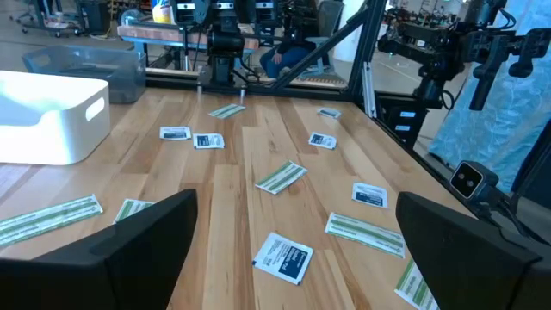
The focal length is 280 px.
Query: width of the square packet? Give it in mm.
Result: 52 millimeters.
Query: How far into the scene is the square packet, counting from the camera? Give it in mm.
Result: 285 millimeters.
